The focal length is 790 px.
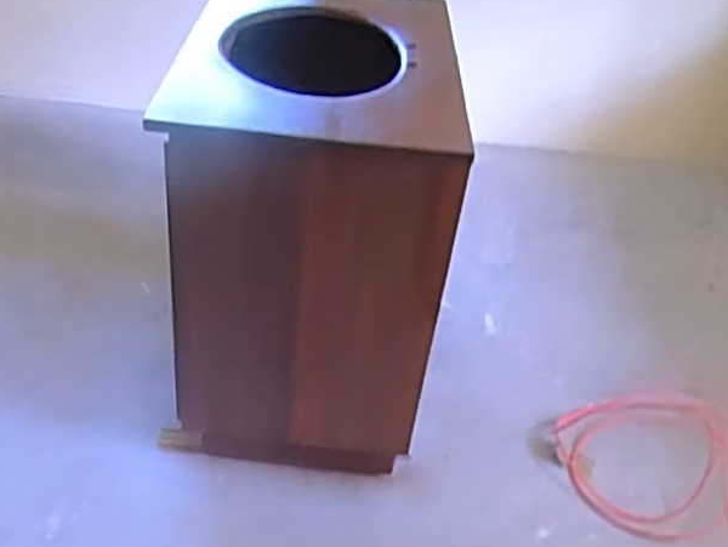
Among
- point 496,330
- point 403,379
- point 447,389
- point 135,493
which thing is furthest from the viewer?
point 496,330

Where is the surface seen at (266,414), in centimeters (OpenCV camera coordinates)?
(-22.5, 32.3, 179.4)

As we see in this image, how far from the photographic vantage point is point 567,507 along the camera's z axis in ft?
6.521

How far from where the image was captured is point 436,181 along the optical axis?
57.49 inches

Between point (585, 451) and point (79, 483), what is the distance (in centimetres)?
131.7

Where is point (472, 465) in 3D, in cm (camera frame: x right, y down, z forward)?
(27.8, 49.4, 205.3)

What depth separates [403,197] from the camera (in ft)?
4.868

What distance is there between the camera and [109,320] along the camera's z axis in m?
2.445

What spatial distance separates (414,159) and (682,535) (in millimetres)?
1154

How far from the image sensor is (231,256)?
5.225ft

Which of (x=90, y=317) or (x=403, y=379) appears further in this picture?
(x=90, y=317)

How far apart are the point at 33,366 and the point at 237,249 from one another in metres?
1.082

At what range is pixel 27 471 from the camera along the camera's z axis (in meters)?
1.968

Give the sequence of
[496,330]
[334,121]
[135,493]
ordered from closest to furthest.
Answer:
[334,121], [135,493], [496,330]

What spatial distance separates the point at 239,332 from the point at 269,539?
47.0 cm

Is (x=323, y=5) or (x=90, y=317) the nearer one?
(x=323, y=5)

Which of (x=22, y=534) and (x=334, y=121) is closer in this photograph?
(x=334, y=121)

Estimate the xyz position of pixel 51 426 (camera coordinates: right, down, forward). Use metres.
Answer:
(-0.849, 0.415, 2.079)

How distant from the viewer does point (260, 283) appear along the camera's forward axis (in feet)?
5.301

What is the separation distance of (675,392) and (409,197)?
1.021 m

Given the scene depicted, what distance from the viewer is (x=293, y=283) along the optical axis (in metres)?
1.607

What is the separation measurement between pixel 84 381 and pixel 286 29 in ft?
3.702

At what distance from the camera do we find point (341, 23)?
1.947 meters
